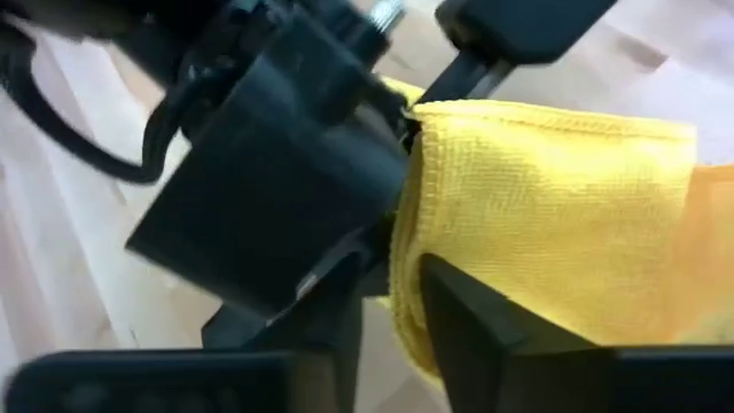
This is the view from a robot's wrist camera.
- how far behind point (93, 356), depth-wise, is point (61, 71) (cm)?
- Approximately 29.3 cm.
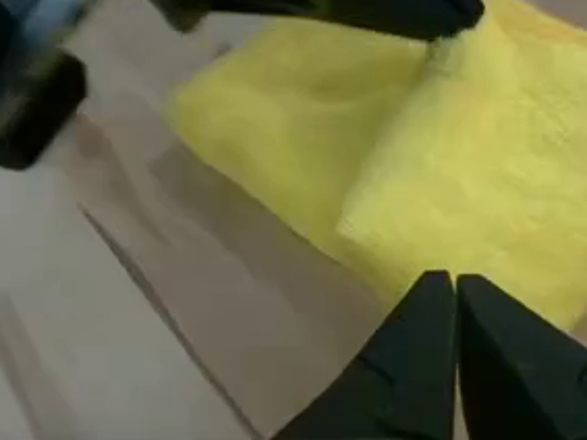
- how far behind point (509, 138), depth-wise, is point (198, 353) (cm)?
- Approximately 4.3 cm.
